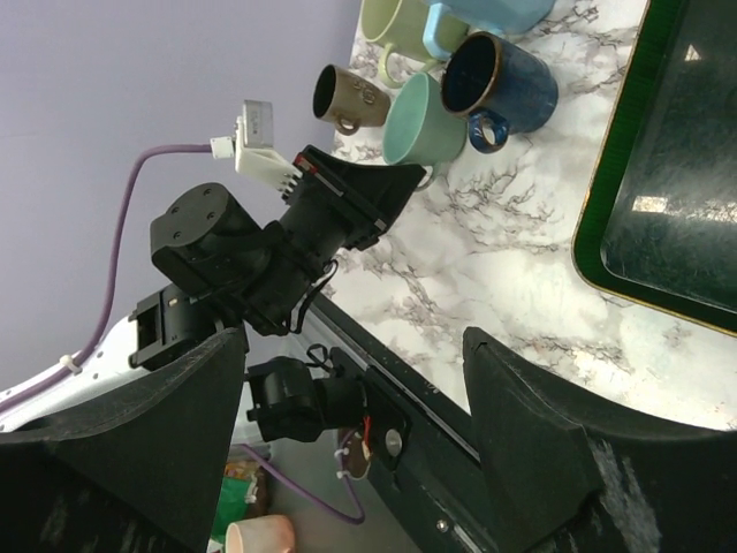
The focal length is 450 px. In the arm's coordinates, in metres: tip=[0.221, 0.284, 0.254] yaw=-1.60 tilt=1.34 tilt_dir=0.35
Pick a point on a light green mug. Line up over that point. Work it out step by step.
Light green mug: at (423, 135)
Going straight down, the gripper lands at: (694, 360)
Gap right in the picture ≈ -0.158 m
Gap up in the picture ≈ 0.215 m
Picture right, in the arm's axes = (cos(yaw), sin(yaw)) = (cos(-1.60), sin(-1.60)) = (-0.029, -1.000)
Picture up, in the arm's axes = (-sin(yaw), cos(yaw)) = (1.000, -0.029)
Move = gap right × picture right + gap up × picture up = -0.158 × (-0.029, -1.000) + 0.215 × (1.000, -0.029) = (0.220, 0.152) m
Target = tip + move = (0.221, 0.284) + (0.220, 0.152) = (0.441, 0.436) m
Distance to move = √(0.220² + 0.152²) = 0.267 m
Lined up to begin with (within 0.02 m)? 0.267 ≥ 0.02, so no
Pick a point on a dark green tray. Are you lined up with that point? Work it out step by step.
Dark green tray: at (602, 187)
Going straight down, the gripper lands at: (694, 360)
Gap right in the picture ≈ -0.029 m
Gap up in the picture ≈ 0.121 m
Picture right, in the arm's axes = (cos(yaw), sin(yaw)) = (cos(-1.60), sin(-1.60)) = (-0.029, -1.000)
Picture up, in the arm's axes = (-sin(yaw), cos(yaw)) = (1.000, -0.029)
Move = gap right × picture right + gap up × picture up = -0.029 × (-0.029, -1.000) + 0.121 × (1.000, -0.029) = (0.122, 0.025) m
Target = tip + move = (0.221, 0.284) + (0.122, 0.025) = (0.343, 0.309) m
Distance to move = √(0.122² + 0.025²) = 0.125 m
Lined up (within 0.02 m)? 0.125 ≥ 0.02, so no
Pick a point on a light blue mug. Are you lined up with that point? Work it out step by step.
Light blue mug: at (495, 17)
Going straight down, the gripper lands at: (694, 360)
Gap right in the picture ≈ -0.070 m
Gap up in the picture ≈ 0.281 m
Picture right, in the arm's axes = (cos(yaw), sin(yaw)) = (cos(-1.60), sin(-1.60)) = (-0.029, -1.000)
Picture up, in the arm's axes = (-sin(yaw), cos(yaw)) = (1.000, -0.029)
Move = gap right × picture right + gap up × picture up = -0.070 × (-0.029, -1.000) + 0.281 × (1.000, -0.029) = (0.283, 0.062) m
Target = tip + move = (0.221, 0.284) + (0.283, 0.062) = (0.504, 0.346) m
Distance to move = √(0.283² + 0.062²) = 0.290 m
Lined up (within 0.02 m)? 0.290 ≥ 0.02, so no
